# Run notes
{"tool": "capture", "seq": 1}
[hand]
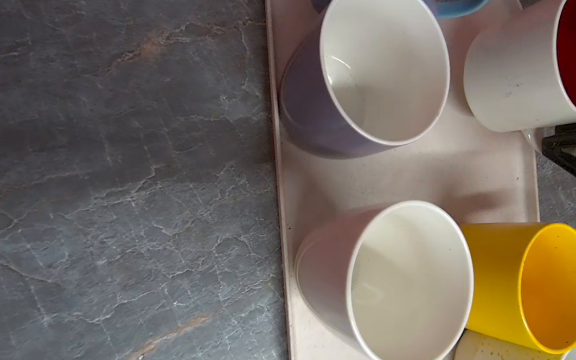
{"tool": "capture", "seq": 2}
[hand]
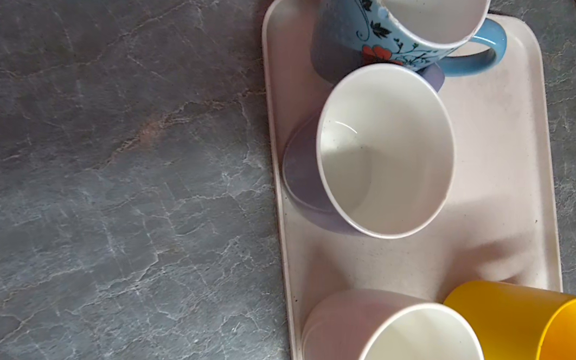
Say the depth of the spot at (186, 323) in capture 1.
238 mm

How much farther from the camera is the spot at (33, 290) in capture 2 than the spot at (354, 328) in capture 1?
56 mm

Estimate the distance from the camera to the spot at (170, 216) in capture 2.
242 mm

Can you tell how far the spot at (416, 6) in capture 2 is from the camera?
229 mm

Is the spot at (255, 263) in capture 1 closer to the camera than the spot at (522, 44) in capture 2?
yes

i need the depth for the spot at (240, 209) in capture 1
259 mm

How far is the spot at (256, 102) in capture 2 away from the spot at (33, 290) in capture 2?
173 mm

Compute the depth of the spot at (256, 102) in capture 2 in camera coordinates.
267 mm

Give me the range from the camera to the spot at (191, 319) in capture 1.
239 mm

